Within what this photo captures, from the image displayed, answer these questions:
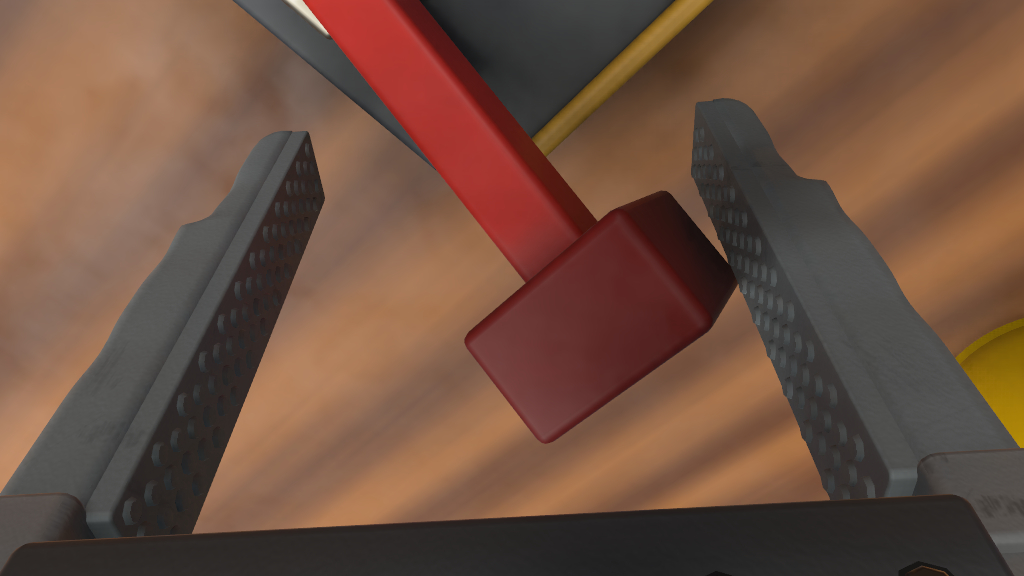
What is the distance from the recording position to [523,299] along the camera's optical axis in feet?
0.397

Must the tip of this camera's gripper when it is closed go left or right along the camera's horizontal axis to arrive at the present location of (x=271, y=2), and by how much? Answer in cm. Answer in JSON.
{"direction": "left", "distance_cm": 4.5}

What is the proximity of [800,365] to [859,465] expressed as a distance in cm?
1.9

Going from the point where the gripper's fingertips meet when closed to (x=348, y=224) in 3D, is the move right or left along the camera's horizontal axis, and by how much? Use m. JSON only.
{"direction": "left", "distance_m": 0.044}

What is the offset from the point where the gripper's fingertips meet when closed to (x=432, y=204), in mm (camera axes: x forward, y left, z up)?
(45, 20, -7)

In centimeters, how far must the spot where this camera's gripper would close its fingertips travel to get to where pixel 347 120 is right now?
5.3

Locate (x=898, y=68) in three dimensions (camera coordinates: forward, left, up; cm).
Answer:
(18.6, -9.4, 5.3)

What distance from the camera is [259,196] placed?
0.455ft

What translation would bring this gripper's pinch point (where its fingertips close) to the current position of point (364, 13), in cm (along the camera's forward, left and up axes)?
(-3.1, 2.4, 1.9)

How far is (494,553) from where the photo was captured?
0.061 metres

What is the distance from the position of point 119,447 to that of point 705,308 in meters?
0.079

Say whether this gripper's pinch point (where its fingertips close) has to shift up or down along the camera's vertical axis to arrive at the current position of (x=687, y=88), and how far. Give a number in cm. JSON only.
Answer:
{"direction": "up", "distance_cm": 2.0}

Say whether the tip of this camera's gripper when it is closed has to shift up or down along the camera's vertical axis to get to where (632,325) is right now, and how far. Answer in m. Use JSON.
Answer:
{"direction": "down", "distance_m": 0.035}

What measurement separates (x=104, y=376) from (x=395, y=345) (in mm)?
140

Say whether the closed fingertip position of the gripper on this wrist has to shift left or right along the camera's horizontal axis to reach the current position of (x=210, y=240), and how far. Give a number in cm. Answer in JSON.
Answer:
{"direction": "left", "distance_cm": 4.8}

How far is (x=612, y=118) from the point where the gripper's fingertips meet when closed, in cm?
4.3

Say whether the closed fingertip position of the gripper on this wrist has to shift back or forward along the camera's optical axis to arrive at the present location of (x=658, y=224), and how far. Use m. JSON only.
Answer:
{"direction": "back", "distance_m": 0.043}

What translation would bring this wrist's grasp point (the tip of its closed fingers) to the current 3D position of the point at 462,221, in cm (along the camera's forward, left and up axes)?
(4.7, 1.2, -1.1)

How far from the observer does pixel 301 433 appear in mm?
261

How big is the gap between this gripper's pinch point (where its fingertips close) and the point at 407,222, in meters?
0.056
